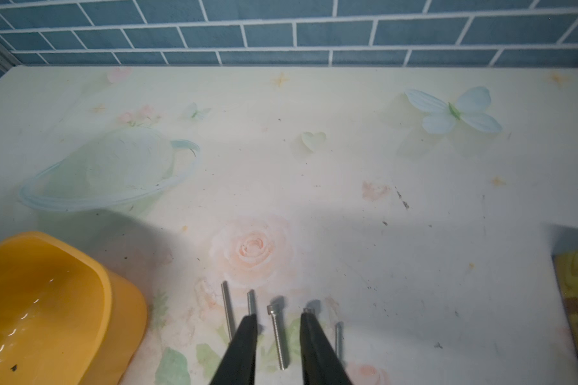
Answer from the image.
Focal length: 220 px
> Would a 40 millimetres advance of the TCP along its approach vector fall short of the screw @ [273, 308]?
yes
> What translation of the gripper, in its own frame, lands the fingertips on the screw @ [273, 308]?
1 millimetre to the left, 88 millimetres down, 77 millimetres forward
